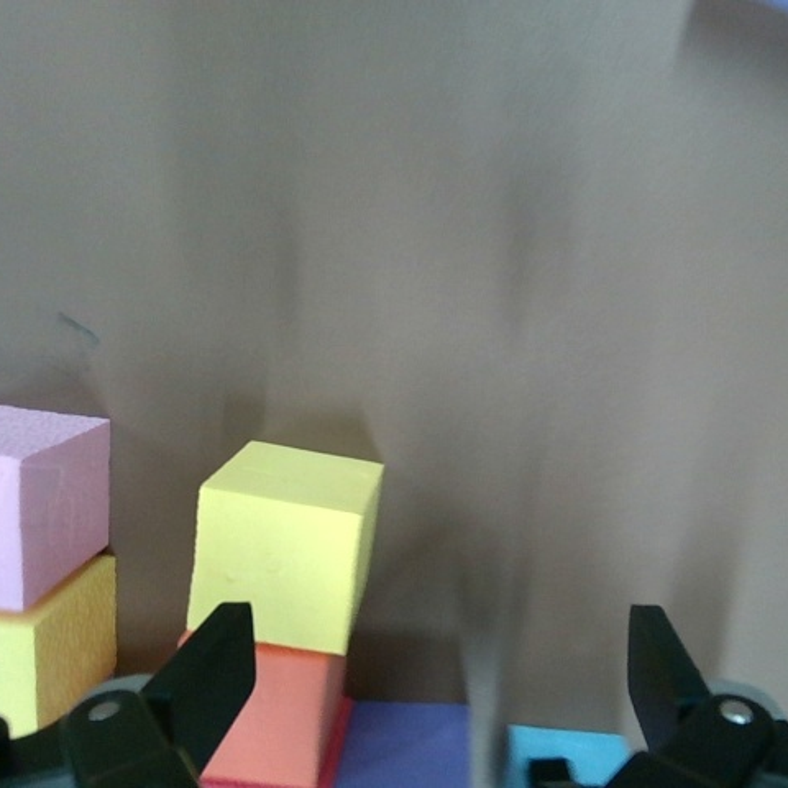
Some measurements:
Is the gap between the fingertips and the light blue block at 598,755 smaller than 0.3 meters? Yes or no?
yes
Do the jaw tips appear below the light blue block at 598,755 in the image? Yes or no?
No.
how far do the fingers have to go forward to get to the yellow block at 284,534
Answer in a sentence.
Projected onto the approach axis, the distance from the fingertips to the yellow block at 284,534 comes to 0.062 meters.
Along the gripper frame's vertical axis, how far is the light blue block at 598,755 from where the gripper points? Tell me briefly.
Move the gripper 0.135 meters down.
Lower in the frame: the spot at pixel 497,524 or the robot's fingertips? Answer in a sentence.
In the frame, the robot's fingertips appear lower than the spot at pixel 497,524.
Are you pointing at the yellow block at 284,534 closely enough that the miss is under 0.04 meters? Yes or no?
no
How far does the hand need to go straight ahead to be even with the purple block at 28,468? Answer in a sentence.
Ignoring sideways offset, the purple block at 28,468 is ahead of the fingertips along the gripper's axis by 0.074 meters.
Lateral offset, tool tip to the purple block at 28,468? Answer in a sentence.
The lateral move that lines the hand up with the purple block at 28,468 is 0.159 meters left.
